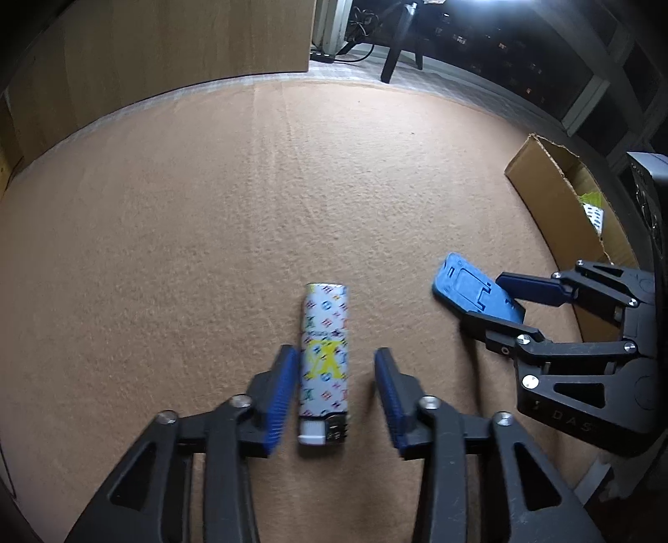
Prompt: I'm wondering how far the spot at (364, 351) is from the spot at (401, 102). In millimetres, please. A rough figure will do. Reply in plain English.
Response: I get 298 mm.

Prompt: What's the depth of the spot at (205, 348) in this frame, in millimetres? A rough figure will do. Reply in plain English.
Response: The spot at (205, 348) sits about 118 mm away.

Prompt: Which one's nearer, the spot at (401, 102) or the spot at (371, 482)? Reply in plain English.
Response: Going with the spot at (371, 482).

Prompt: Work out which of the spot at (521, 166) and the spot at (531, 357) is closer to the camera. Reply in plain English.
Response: Pretty sure it's the spot at (531, 357).

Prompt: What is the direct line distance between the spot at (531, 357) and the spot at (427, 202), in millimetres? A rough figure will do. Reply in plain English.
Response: It comes to 136 mm.

